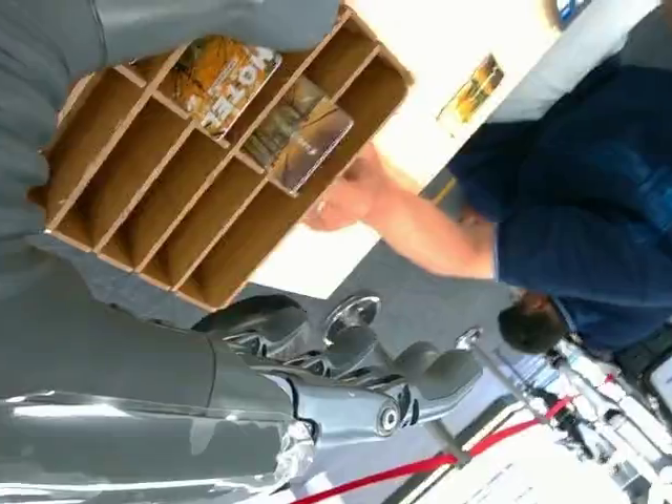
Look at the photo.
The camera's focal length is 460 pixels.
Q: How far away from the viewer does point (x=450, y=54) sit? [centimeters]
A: It's 44.8 cm away.
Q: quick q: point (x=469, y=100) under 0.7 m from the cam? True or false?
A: True
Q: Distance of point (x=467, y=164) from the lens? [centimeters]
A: Somewhere near 84.4 cm.
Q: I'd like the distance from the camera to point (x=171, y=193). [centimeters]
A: About 26.3 cm.
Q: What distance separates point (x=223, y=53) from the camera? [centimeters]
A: Its depth is about 23.3 cm.
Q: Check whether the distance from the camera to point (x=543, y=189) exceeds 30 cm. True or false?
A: True
